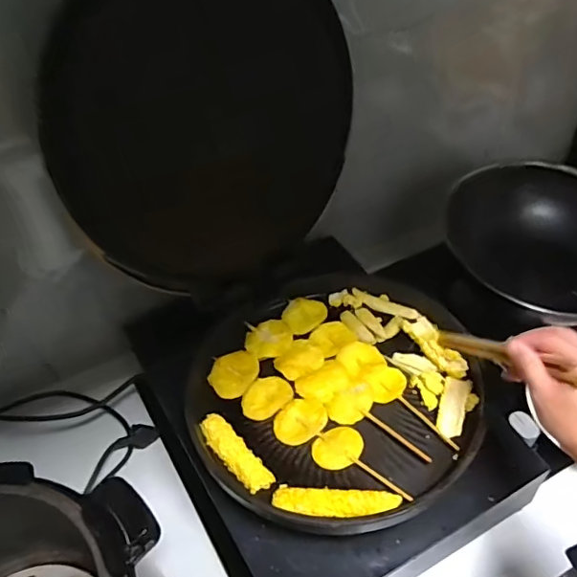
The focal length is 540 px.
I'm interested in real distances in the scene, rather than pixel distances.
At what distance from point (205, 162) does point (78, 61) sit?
0.144 m

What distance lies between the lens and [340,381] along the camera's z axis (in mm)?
602

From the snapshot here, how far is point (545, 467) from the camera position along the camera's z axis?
0.576 metres

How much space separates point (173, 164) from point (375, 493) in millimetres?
399

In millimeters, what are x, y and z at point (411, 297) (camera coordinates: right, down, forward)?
(160, 18, 690)

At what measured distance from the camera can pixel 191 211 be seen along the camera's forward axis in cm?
63.3

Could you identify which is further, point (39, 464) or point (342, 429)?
point (39, 464)

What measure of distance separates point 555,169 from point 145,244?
61.7cm

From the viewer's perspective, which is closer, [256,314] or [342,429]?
[342,429]

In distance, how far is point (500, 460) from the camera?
1.930ft

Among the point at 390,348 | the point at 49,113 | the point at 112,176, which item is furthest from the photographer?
the point at 390,348

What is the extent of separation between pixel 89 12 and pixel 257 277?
0.297 meters

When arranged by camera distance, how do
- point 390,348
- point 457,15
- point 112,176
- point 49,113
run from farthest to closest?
point 457,15
point 390,348
point 112,176
point 49,113

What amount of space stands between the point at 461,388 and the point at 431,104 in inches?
21.65

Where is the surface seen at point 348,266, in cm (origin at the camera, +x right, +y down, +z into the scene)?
(9.2, -2.2, 80.7)

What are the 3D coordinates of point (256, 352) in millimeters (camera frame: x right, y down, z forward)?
(-36, 84, 647)

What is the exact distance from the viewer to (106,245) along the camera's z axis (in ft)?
1.949

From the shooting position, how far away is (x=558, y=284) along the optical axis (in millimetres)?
789

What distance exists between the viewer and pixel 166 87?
578 mm

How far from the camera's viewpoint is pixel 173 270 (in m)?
0.642

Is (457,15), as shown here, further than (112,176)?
Yes

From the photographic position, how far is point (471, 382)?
593mm

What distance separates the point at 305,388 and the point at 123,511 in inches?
9.43
